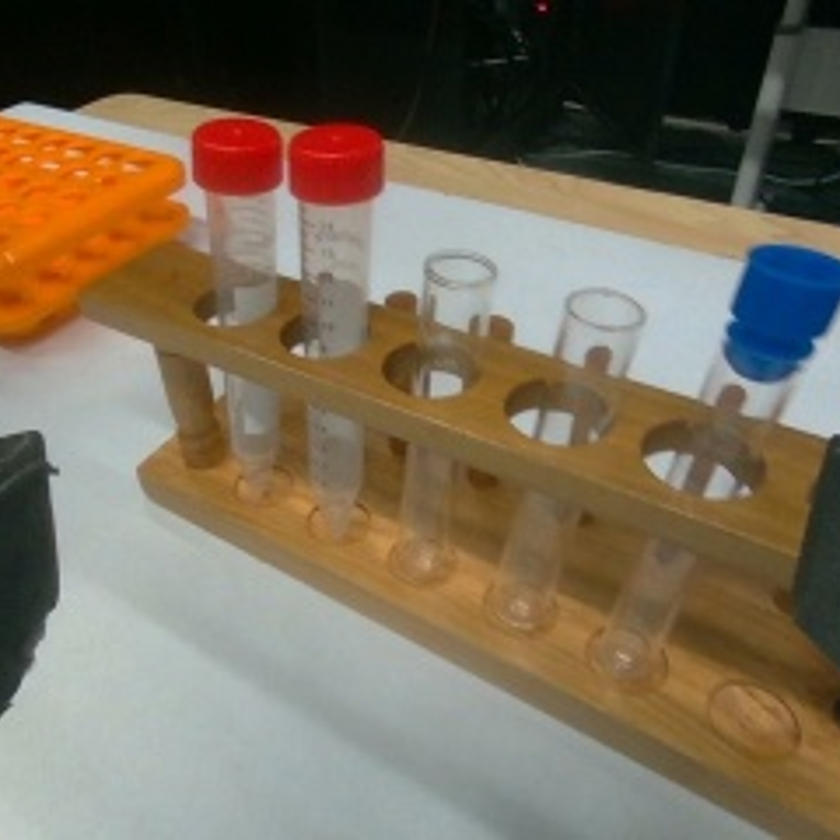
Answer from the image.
(1) If I want a cropped picture showing the blue cap at column 796, row 278 without the red cap at column 334, row 148, should I cut from the right or left side?
A. right B. left
Solution: B
(2) If this photo were flipped upside down, would the blue cap at column 796, row 278 appear above the red cap at column 334, row 148?
A. no B. yes
Solution: B
(3) Suppose the red cap at column 334, row 148 is pushed on its right side, camera view. Does it slide toward the blue cap at column 796, row 278?
A. no B. yes
Solution: A
(4) Which way should the camera pan to bring the orange rack at column 40, row 204 to the centre of the view, right or left?
A. right B. left
Solution: B
